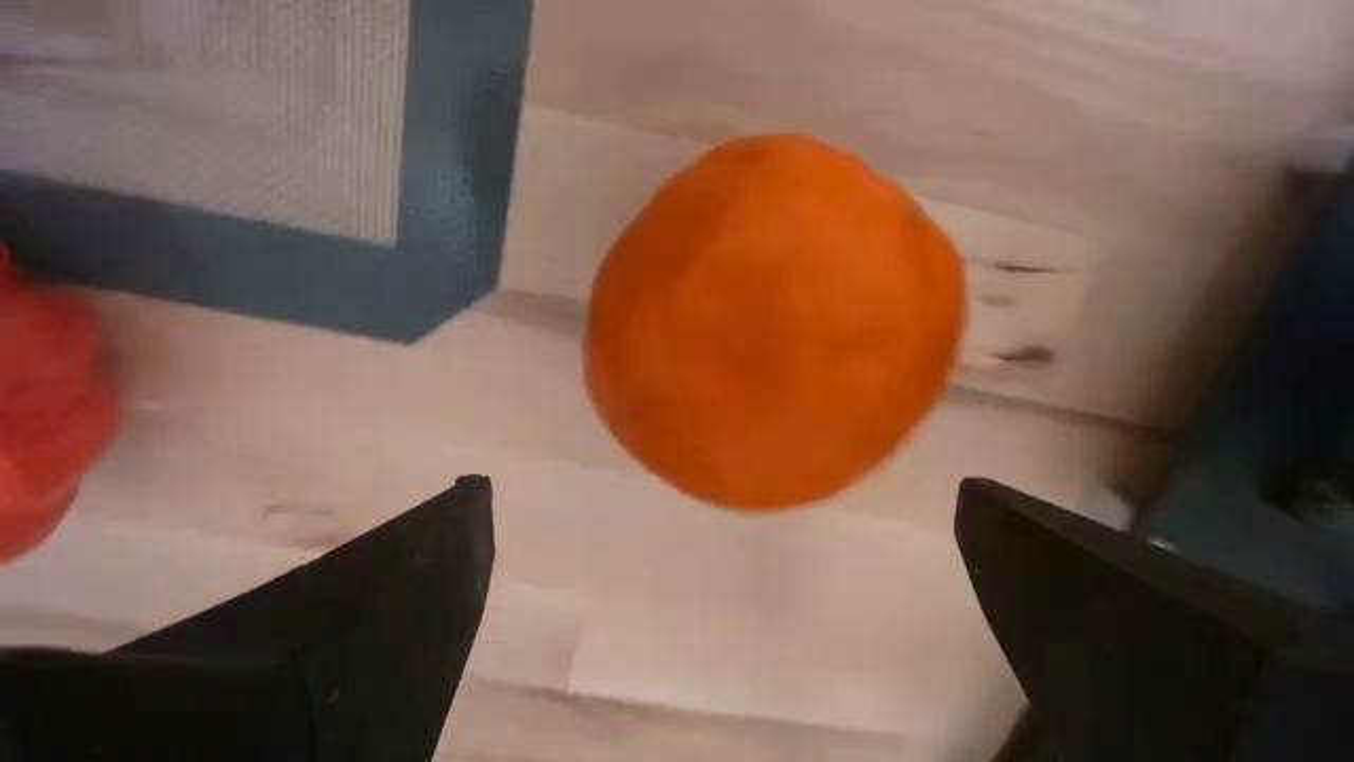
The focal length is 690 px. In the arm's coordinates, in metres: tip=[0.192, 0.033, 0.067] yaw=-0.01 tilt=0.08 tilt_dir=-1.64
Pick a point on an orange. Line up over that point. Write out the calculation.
Orange: at (773, 318)
Where the gripper would land: (727, 445)
Offset right in the image: about 0.007 m
Offset up in the image: about 0.024 m
Image right, in the arm's axes = (cos(yaw), sin(yaw)) = (cos(-0.01), sin(-0.01)) = (1.000, -0.010)
Image up, in the arm's axes = (-sin(yaw), cos(yaw)) = (0.010, 1.000)
Move = offset right * image right + offset up * image up = 0.007 * (1.000, -0.010) + 0.024 * (0.010, 1.000) = (0.007, 0.024) m
Goal = tip + move = (0.192, 0.033) + (0.007, 0.024) = (0.199, 0.057) m
Length of the move = sqrt(0.007^2 + 0.024^2) = 0.025 m
Lined up before moving (within 0.02 m)? 0.025 >= 0.02, so no
